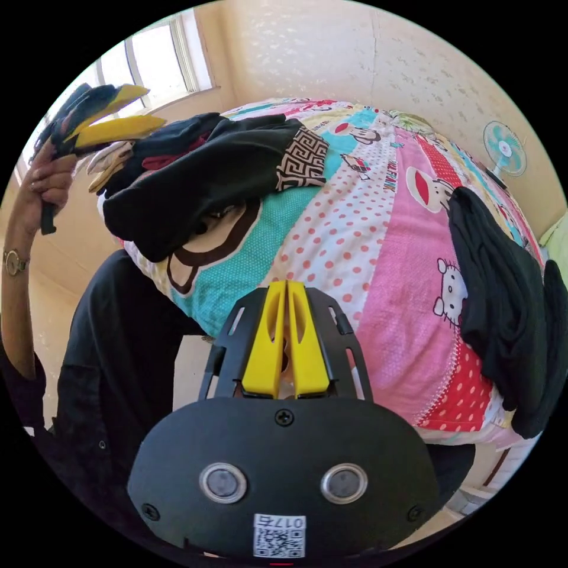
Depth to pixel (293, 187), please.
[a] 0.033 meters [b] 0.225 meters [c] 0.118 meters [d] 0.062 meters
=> [b] 0.225 meters
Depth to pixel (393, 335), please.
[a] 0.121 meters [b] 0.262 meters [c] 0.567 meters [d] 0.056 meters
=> [a] 0.121 meters
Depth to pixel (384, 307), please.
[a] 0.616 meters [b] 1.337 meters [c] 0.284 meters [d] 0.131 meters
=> [d] 0.131 meters
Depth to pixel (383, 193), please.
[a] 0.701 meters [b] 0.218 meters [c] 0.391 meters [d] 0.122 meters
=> [b] 0.218 meters
